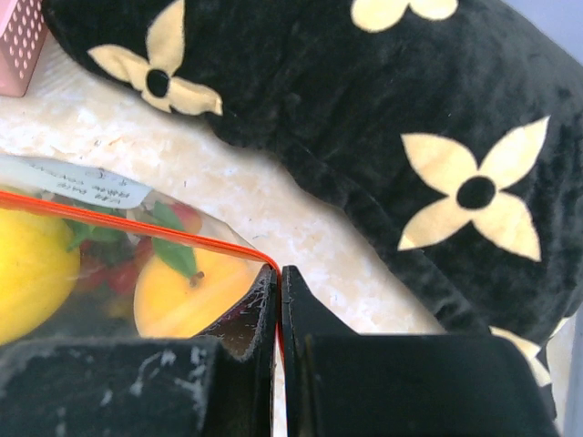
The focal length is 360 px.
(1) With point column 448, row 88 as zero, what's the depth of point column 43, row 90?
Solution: It's 9.2 centimeters farther away.
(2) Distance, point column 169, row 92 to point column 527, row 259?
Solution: Best guess: 39.6 centimeters.
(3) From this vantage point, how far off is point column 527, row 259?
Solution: Point column 527, row 259 sits about 32.6 centimeters away.
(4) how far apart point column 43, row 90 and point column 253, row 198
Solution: Just about 26.7 centimeters.
